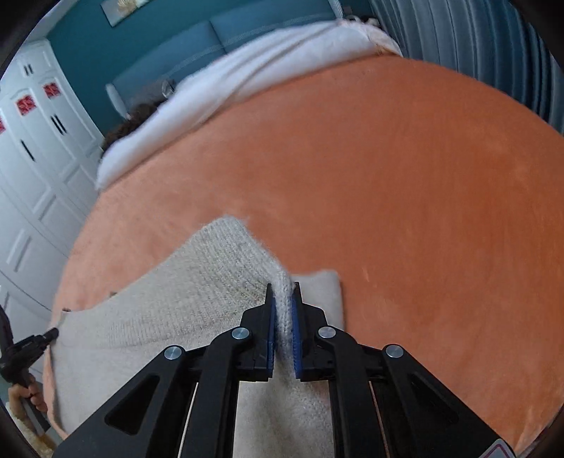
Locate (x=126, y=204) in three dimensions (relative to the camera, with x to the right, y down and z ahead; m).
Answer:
(-0.493, -0.102, 0.551)

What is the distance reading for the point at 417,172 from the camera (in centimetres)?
23.4

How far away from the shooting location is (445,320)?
0.128 metres

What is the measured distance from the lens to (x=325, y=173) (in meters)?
0.291

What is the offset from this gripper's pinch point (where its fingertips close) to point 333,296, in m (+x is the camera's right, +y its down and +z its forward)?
(0.039, 0.011, 0.036)

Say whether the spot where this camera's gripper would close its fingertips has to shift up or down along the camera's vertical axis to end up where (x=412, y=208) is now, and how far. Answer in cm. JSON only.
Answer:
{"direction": "up", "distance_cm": 6.7}

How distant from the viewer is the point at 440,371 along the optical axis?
0.106 m

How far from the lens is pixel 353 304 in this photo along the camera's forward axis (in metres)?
0.170

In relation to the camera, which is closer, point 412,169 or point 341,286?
point 341,286

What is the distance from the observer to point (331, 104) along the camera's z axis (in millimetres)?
455

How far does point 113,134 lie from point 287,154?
1140 mm

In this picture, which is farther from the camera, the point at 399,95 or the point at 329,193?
the point at 399,95

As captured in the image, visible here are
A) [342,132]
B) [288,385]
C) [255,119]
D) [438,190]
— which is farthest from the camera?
[255,119]

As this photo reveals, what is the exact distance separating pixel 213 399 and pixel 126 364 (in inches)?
7.94

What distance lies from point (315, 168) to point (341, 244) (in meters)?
0.144

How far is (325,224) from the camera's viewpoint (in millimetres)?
236

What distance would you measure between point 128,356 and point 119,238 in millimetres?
380

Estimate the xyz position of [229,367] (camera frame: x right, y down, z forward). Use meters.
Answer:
(-0.017, 0.041, 0.059)

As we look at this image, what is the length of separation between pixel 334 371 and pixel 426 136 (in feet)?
1.202

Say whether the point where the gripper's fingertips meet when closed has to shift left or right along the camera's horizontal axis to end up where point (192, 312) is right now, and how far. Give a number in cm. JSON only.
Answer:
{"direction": "left", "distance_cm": 8.4}

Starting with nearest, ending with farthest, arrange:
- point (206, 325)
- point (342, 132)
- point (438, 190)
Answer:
point (206, 325) < point (438, 190) < point (342, 132)

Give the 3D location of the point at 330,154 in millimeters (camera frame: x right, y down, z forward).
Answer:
(73, -127, 317)

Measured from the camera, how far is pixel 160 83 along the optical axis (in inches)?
39.42

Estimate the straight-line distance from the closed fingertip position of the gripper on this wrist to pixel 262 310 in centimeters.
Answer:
3.4

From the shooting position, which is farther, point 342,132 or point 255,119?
point 255,119

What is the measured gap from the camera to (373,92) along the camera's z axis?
17.56 inches

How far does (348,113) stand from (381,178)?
23.6cm
